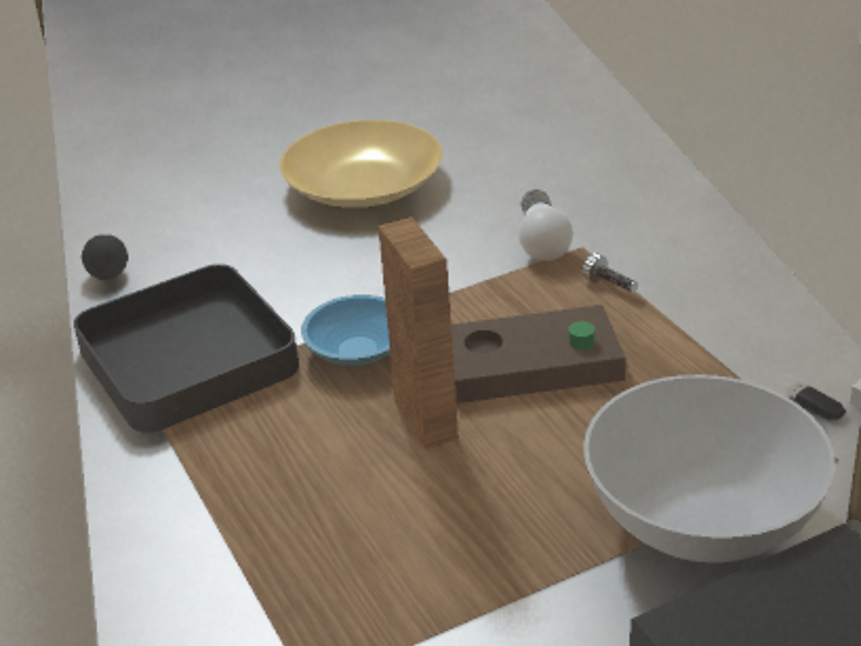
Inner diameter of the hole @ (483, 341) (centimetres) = 3
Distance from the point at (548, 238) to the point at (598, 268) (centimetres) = 5
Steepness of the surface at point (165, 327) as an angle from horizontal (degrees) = 0
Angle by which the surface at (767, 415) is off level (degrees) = 69
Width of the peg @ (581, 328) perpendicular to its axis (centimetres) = 2
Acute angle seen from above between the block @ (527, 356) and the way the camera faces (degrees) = 84
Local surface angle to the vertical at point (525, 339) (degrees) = 90
